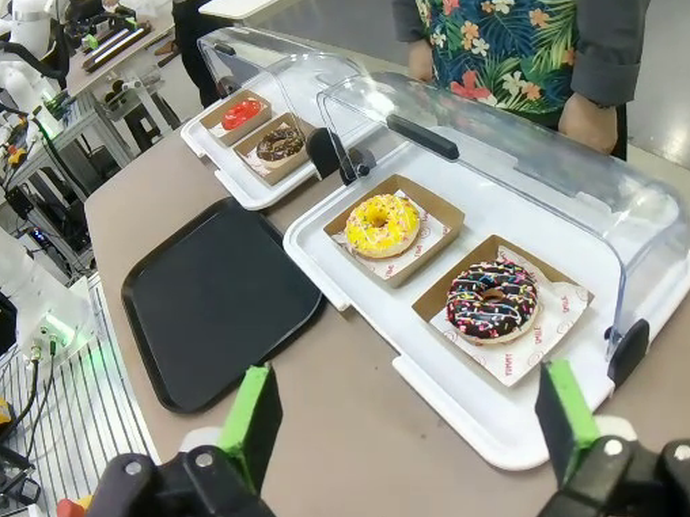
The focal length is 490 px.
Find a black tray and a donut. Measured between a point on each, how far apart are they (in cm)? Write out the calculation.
Black tray: pixel (218, 297), depth ≈ 65.4 cm
Donut: pixel (492, 300), depth ≈ 47.1 cm
Offset across the image ≈ 34.3 cm
Depth offset = 65.4 − 47.1 = 18.3 cm
Total distance = √(offset across the image² + depth offset²) = √(34.3² + 18.3²) = 38.9 cm
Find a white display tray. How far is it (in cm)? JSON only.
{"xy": [492, 415], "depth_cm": 42.6}
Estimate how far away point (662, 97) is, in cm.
197.5
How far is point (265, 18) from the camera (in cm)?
152.1
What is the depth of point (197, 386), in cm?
55.6
